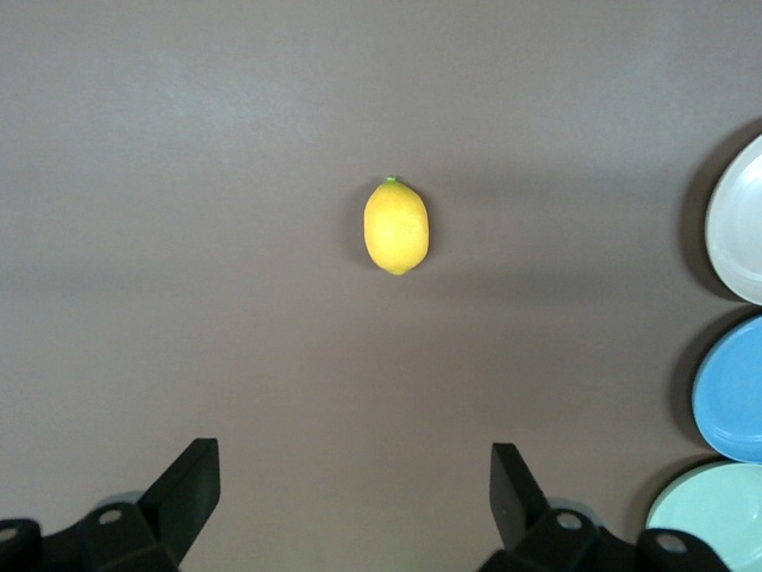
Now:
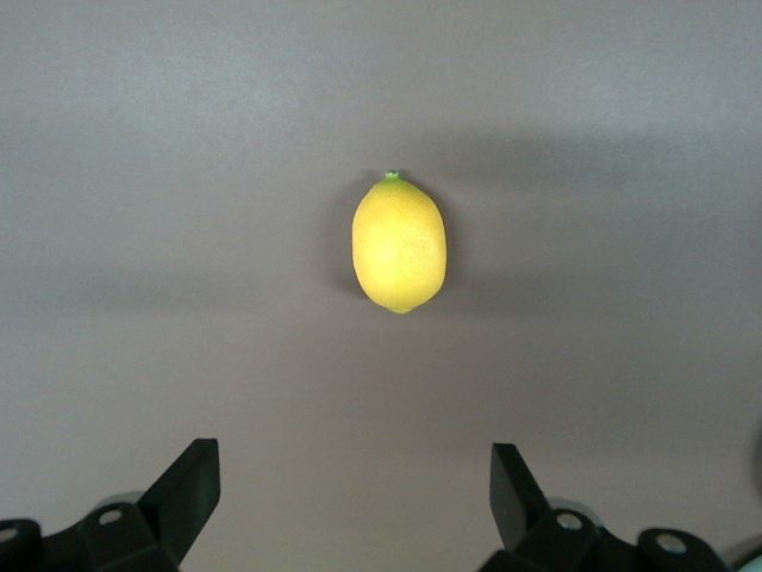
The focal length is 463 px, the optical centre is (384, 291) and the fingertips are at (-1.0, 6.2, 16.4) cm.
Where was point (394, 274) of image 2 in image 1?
[392, 245]
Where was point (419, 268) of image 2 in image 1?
[409, 240]
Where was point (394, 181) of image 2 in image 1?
[392, 183]
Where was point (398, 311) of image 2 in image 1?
[395, 273]
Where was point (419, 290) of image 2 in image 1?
[410, 255]
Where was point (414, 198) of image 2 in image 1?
[406, 194]
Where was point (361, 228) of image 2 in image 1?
[370, 213]
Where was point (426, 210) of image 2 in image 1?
[414, 201]
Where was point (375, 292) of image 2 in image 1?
[379, 258]
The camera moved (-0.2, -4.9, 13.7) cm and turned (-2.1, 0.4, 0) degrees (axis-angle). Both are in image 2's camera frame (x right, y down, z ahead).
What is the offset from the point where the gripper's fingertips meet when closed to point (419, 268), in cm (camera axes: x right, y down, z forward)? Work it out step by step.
In image 1: (409, 240)
Lens distortion: small
Corrected for the turn = (409, 240) rotated by (2.1, -0.4, 0) degrees = (406, 223)
Disparity in y = 223 - 268 = -45 px
Pixels from centre = 223 - 291 = -68 px
Depth = (focal length * move down - pixels from centre * move ahead) / disparity = (463 * (-4.9) - (-68) * 13.7) / (-45) = (-2268.7 - (-931.6)) / (-45) = -1337.1 / (-45) = 29.7 cm
Right of the camera = (x - centre x) * depth / focal length = (419 - 384) * 29.7 / 463 = 2.2 cm
Down from the camera = (y - centre y) * depth / focal length = (268 - 291) * 29.7 / 463 = -1.5 cm
Offset = (right, down, depth) - fingertips = (2.2, -1.5, 29.7) - (-1.0, 6.2, 16.4) = (3.2, -7.7, 13.3) cm
Between the fingers? no
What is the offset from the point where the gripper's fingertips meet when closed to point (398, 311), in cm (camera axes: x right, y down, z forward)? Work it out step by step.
In image 1: (395, 273)
Lens distortion: small
Corrected for the turn = (395, 273) rotated by (2.1, -0.4, 0) degrees = (392, 256)
Disparity in y = 256 - 311 = -55 px
Pixels from centre = 256 - 291 = -35 px
Depth = (focal length * move down - pixels from centre * move ahead) / disparity = (463 * (-4.9) - (-35) * 13.7) / (-55) = (-2268.7 - (-479.5)) / (-55) = -1789.2 / (-55) = 32.5 cm
Right of the camera = (x - centre x) * depth / focal length = (398 - 384) * 32.5 / 463 = 1.0 cm
Down from the camera = (y - centre y) * depth / focal length = (311 - 291) * 32.5 / 463 = 1.4 cm
Offset = (right, down, depth) - fingertips = (1.0, 1.4, 32.5) - (-1.0, 6.2, 16.4) = (2.0, -4.8, 16.1) cm
Between the fingers? no
